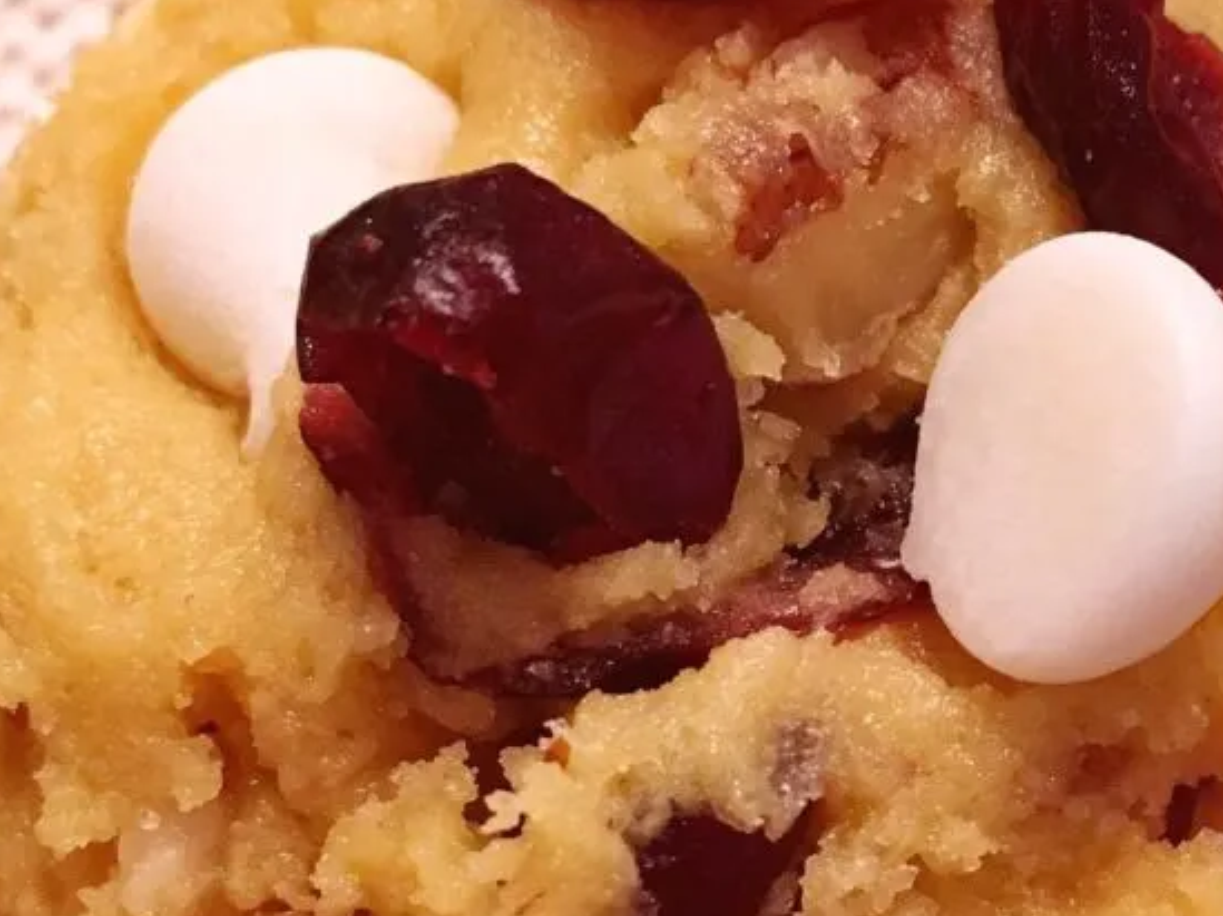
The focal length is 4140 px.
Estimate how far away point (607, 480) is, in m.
0.105
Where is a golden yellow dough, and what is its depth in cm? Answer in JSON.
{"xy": [315, 794], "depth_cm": 10.9}
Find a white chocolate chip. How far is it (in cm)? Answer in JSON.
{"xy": [1088, 460], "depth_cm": 10.5}
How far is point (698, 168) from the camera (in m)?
0.109
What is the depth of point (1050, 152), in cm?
11.1
